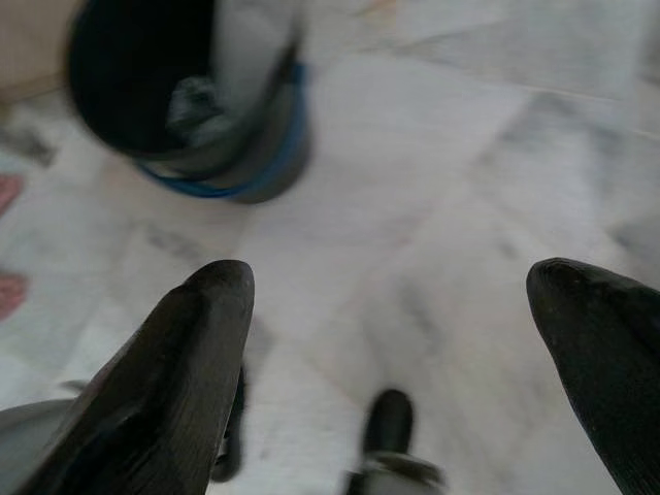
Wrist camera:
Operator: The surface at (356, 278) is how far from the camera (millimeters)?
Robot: 656 mm
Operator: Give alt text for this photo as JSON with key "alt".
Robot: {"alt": "Blurry downward view of a pale marble-like floor, with two dark gripper fingers in the foreground"}
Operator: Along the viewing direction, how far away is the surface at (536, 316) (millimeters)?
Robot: 99 mm
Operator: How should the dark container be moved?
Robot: Keep it upright, grip the rim
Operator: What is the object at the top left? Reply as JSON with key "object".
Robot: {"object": "dark bin with a blue band"}
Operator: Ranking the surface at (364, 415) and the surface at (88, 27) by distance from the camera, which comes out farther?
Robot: the surface at (364, 415)
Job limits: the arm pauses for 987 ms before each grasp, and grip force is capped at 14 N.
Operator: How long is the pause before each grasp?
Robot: The arm pauses for 987 ms before each grasp.
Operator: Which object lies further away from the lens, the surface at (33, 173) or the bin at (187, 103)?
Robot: the surface at (33, 173)
